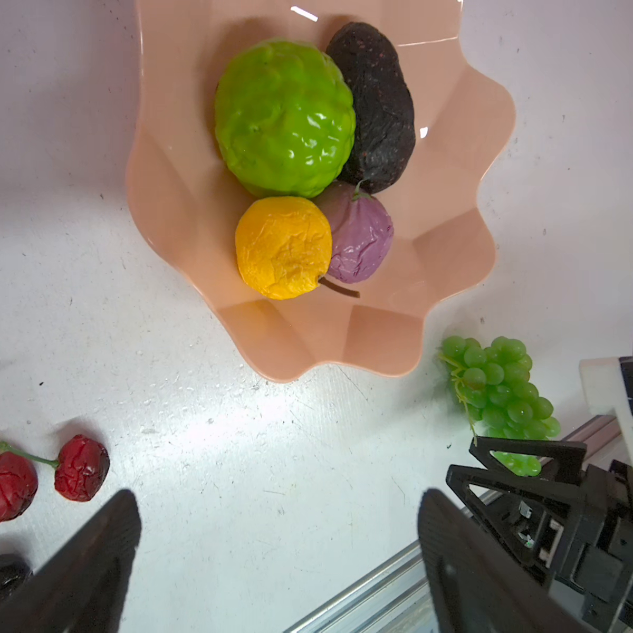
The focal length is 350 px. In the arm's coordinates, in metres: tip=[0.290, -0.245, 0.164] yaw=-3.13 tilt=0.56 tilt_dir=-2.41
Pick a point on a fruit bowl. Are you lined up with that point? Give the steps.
Fruit bowl: at (185, 219)
Spot straight below the gripper: (171, 371)
Gap right in the image ≈ 0.002 m
Gap up in the image ≈ 0.086 m
Image right, in the arm's axes = (cos(yaw), sin(yaw)) = (cos(-3.13), sin(-3.13)) = (-1.000, -0.012)
Image up, in the arm's axes = (-sin(yaw), cos(yaw)) = (0.012, -1.000)
Move = gap right · image right + gap up · image up = 0.002 · (-1.000, -0.012) + 0.086 · (0.012, -1.000) = (-0.001, -0.086) m
Goal = tip + move = (0.290, -0.245) + (-0.001, -0.086) = (0.289, -0.331) m
Length of the move = √((-0.001)² + (-0.086)²) = 0.086 m
Lined up (within 0.02 m)? 0.086 ≥ 0.02, so no
